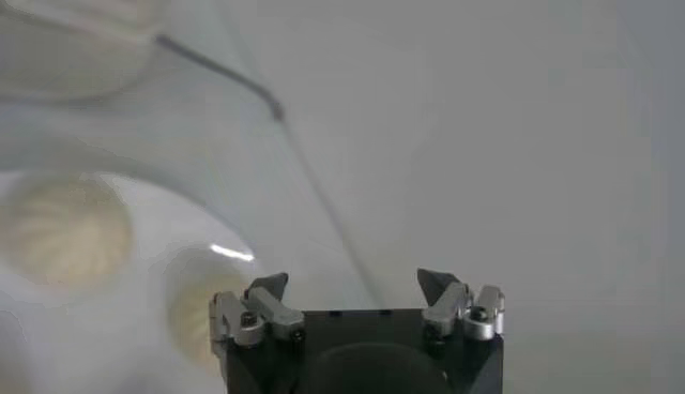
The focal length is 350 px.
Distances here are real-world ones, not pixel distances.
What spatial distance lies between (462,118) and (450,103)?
0.03m

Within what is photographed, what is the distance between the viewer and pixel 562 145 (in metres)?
0.39

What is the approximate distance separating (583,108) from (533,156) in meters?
0.07

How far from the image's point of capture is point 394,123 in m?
0.48

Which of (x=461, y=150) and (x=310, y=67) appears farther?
(x=310, y=67)

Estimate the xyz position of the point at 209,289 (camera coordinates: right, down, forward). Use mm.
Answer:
(-132, 84, 342)

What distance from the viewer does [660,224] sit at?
0.35 meters

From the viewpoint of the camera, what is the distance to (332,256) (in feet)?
1.72

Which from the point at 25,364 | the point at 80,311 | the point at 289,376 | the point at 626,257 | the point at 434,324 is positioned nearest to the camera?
the point at 289,376

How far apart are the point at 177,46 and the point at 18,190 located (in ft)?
1.14

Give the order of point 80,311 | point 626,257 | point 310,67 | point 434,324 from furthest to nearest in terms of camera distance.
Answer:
1. point 310,67
2. point 626,257
3. point 80,311
4. point 434,324

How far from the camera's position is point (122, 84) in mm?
411

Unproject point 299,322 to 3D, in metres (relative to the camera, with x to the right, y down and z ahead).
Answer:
(-0.019, 0.051, 0.150)

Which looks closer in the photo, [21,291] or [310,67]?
[21,291]

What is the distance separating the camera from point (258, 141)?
1.767 feet

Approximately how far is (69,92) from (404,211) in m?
0.41

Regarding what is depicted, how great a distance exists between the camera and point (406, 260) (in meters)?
0.50

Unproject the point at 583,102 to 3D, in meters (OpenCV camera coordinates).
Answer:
(0.254, -0.107, 0.371)

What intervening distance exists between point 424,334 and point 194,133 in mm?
407

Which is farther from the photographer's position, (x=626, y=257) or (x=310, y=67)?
(x=310, y=67)

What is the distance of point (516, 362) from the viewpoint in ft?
1.45

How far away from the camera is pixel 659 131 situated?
13.53 inches

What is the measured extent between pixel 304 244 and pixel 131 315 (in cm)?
24.1
